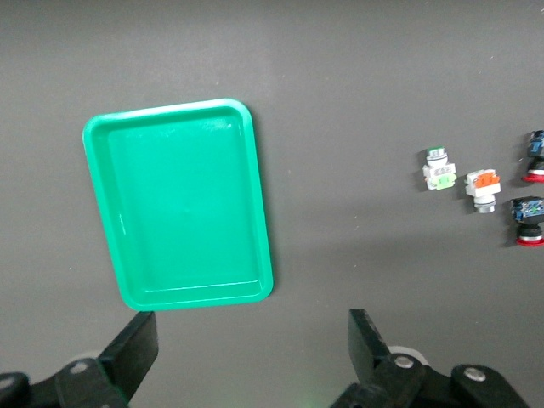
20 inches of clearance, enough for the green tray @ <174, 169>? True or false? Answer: True.
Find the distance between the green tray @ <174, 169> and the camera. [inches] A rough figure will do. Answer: 21 inches.
